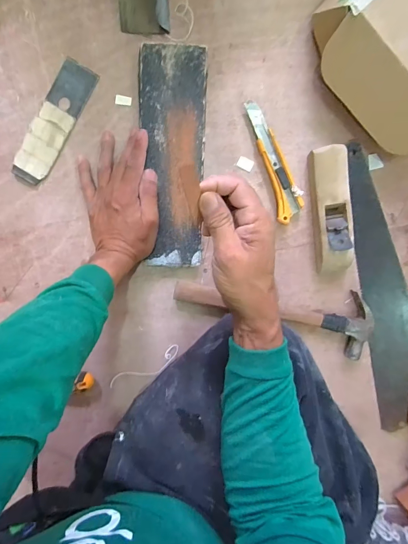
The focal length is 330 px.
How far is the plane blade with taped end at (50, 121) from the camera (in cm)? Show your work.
Edge pixels: (83, 66), (22, 181)
True size across the line of sight ≈ 18.2 cm
Apparent size = sqrt((83 - 22)^2 + (181 - 66)^2) = 130 px
Distance = focal length * true size / apparent size = 330 * 18.2 / 130 = 46.2 cm
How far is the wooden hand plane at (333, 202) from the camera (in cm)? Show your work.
Edge pixels: (326, 145), (335, 273)
True size across the line of sight ≈ 18.7 cm
Apparent size = sqrt((335 - 326)^2 + (273 - 145)^2) = 128 px
Distance = focal length * true size / apparent size = 330 * 18.7 / 128 = 48.2 cm
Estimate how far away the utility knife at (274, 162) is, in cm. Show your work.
Edge pixels: (252, 101), (288, 223)
True size across the line of sight ≈ 18.2 cm
Apparent size = sqrt((288 - 252)^2 + (223 - 101)^2) = 127 px
Distance = focal length * true size / apparent size = 330 * 18.2 / 127 = 47.3 cm
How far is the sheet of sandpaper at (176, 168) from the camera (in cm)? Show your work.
Edge pixels: (171, 44), (171, 267)
True size across the line of sight ≈ 31.3 cm
Apparent size = 267 - 44 = 223 px
Distance = focal length * true size / apparent size = 330 * 31.3 / 223 = 46.3 cm
